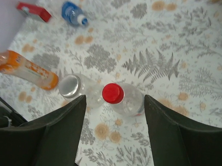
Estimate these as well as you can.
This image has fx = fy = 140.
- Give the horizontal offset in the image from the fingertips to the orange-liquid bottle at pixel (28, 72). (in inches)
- I'd say 9.3 inches to the left.
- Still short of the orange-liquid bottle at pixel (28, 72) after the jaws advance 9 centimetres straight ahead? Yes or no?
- Yes.
